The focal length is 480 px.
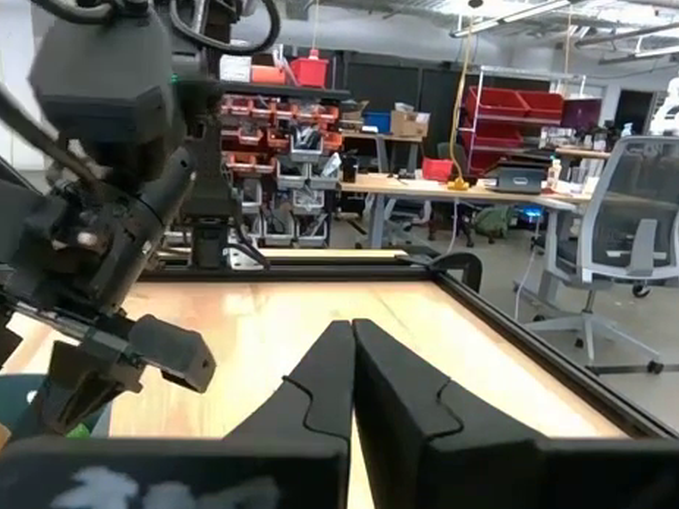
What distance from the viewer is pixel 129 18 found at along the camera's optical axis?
211 millimetres

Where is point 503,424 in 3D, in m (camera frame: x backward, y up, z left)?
(-0.061, -0.021, -0.020)

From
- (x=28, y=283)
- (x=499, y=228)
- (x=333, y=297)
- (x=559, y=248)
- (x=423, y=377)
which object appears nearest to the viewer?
(x=423, y=377)

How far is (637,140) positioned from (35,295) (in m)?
2.41

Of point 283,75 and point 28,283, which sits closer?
point 28,283

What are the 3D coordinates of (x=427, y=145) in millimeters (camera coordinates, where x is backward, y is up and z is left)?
(-3785, 853, -680)

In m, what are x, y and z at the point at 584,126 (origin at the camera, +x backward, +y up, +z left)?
(-3.814, 0.990, -1.888)

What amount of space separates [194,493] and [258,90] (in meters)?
2.03

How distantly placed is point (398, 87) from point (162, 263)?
11.543 feet

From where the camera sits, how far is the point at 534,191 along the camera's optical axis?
2.53 m

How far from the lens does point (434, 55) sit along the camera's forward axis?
471.6cm

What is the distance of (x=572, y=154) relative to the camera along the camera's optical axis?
362.8 centimetres

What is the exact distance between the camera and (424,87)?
3888 millimetres

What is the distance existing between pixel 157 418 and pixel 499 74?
4807 mm

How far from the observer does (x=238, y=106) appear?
6.446ft

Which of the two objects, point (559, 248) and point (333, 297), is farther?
point (559, 248)

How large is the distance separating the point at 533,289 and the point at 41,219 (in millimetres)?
3144

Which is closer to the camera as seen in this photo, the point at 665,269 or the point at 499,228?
the point at 665,269

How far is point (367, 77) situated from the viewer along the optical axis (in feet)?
12.47

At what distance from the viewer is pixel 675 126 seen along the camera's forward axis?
2940mm

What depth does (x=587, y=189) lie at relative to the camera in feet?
8.61

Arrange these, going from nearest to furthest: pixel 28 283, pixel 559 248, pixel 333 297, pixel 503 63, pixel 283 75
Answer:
pixel 28 283 < pixel 333 297 < pixel 283 75 < pixel 559 248 < pixel 503 63

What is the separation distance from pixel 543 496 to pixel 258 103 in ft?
6.85
